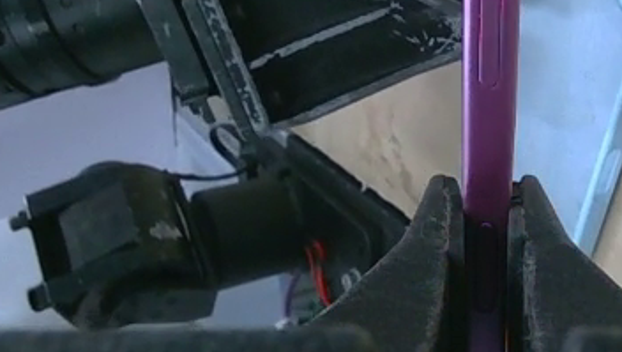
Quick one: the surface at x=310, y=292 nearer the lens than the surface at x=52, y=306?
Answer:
No.
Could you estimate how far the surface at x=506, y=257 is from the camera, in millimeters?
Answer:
100 mm.
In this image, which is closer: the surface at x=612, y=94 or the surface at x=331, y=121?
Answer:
The surface at x=612, y=94.
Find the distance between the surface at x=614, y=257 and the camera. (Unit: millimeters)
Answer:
264 mm.
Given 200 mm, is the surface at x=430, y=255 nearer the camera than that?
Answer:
Yes.
